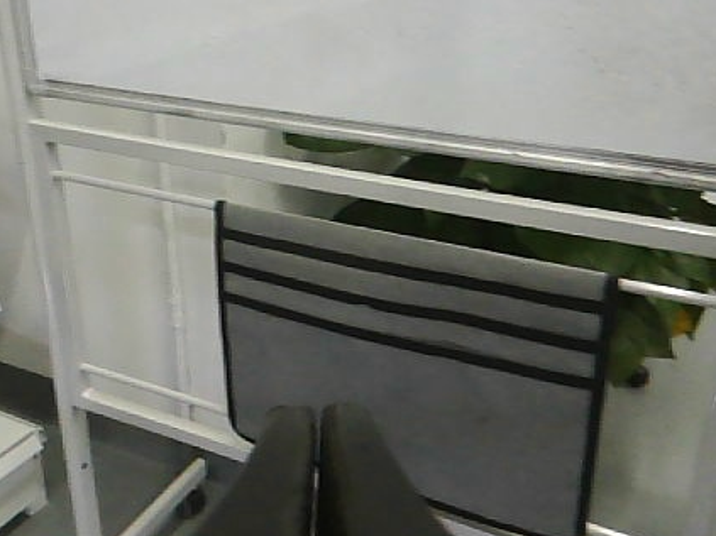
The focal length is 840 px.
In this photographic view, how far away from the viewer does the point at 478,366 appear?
0.79 metres

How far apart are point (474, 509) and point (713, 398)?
0.27m

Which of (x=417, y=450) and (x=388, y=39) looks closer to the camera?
(x=388, y=39)

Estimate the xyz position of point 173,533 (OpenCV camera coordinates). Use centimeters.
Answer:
(-31.7, 45.6, 143.4)

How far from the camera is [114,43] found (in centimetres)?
84.4

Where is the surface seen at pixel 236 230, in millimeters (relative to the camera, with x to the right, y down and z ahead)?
(-127, -38, 861)

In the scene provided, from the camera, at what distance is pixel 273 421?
4.29 inches

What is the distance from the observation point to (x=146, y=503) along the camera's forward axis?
1.50 metres

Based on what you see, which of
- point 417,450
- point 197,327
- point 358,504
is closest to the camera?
point 358,504

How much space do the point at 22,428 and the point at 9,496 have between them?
113 mm

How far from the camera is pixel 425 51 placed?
706 mm

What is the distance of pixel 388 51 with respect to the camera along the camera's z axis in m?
0.72

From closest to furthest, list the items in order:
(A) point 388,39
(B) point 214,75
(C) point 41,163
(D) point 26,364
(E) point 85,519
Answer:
(A) point 388,39
(B) point 214,75
(C) point 41,163
(E) point 85,519
(D) point 26,364

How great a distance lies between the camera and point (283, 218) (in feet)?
2.73

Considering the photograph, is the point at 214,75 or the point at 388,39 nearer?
the point at 388,39

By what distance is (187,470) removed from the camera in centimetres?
145.5

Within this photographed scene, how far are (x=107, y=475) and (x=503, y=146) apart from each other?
1.16 meters

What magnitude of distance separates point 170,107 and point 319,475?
0.79 metres

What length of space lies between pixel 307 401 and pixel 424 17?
0.42 metres

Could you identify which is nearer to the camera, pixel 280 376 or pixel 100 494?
pixel 280 376

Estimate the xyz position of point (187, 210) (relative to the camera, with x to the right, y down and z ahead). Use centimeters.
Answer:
(-27.5, -9.2, 133.3)

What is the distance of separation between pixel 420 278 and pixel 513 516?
265 millimetres

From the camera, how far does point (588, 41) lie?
2.132ft
